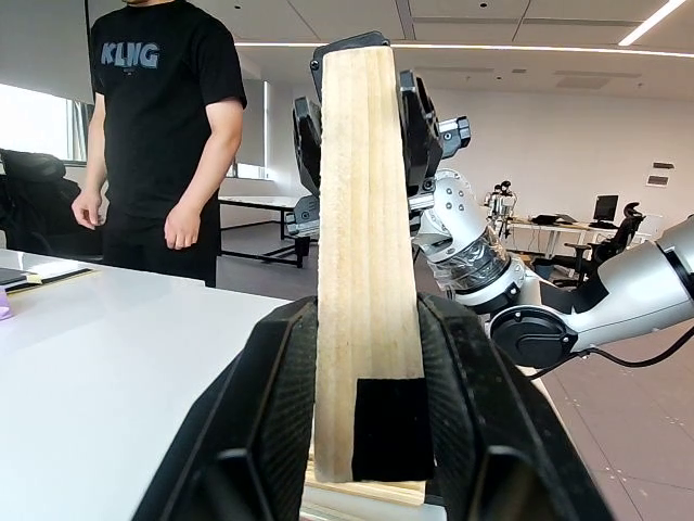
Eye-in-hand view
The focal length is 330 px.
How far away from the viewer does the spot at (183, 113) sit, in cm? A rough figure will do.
91 cm

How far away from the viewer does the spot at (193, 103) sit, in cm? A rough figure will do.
92 cm

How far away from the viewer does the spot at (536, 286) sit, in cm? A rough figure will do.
31 cm

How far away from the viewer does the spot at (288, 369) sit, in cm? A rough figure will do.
7 cm

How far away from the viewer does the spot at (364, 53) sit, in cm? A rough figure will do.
14 cm

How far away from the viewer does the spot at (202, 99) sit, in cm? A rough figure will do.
92 cm

